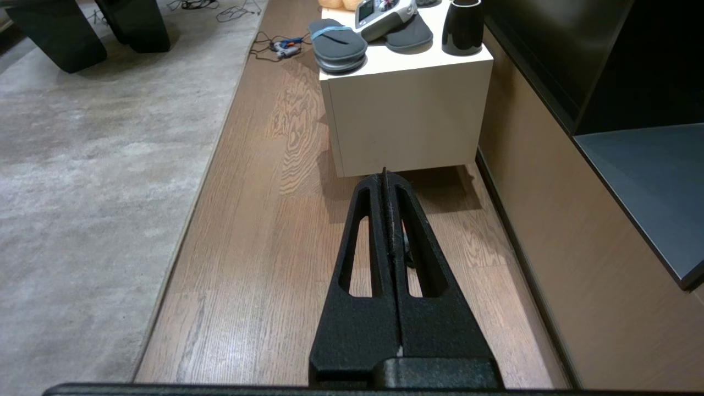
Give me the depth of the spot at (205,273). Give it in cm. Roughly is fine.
About 94 cm.
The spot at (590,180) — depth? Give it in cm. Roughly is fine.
Roughly 57 cm from the viewpoint.
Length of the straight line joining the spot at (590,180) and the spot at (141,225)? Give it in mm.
Straight line: 1156 mm.
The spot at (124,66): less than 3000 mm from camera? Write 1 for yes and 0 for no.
1
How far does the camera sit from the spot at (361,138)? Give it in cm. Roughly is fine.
I'd say 90 cm.
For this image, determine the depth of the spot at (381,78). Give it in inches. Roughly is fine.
31 in from the camera.
